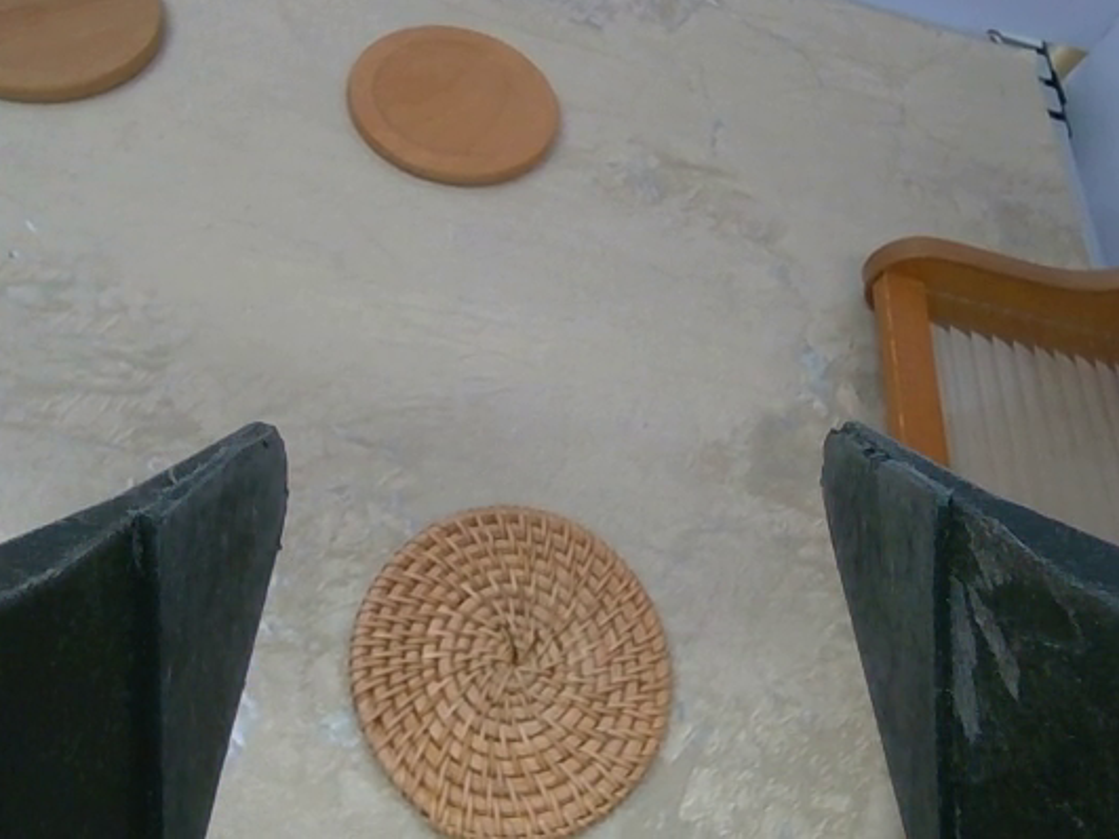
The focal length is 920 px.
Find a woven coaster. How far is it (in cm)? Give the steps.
Pixel: (511, 648)
Edge pixels: (350, 673), (669, 673)
Apparent span = 669 - 350 = 319 px
True span ≈ 9.7 cm
Distance from the camera = focal length · true span / apparent span = 920 · 9.7 / 319 = 28.0 cm
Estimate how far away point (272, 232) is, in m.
0.34
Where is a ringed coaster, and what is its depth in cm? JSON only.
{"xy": [41, 17], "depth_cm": 36.2}
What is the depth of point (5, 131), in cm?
33.7
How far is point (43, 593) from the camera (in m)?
0.08
